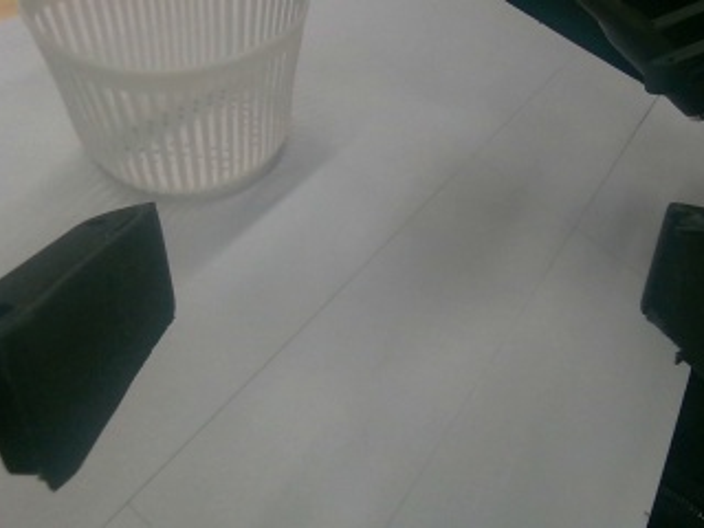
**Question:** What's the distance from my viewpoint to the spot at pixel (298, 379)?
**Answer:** ~24.2 cm

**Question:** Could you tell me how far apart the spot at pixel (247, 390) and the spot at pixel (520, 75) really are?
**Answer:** ~37.0 cm

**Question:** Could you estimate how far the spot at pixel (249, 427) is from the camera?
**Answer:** ~22.5 cm

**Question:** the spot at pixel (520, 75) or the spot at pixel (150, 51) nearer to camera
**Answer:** the spot at pixel (150, 51)

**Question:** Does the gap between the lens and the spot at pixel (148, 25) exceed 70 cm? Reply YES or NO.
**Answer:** NO

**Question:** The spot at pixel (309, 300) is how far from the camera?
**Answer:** ~26.7 cm

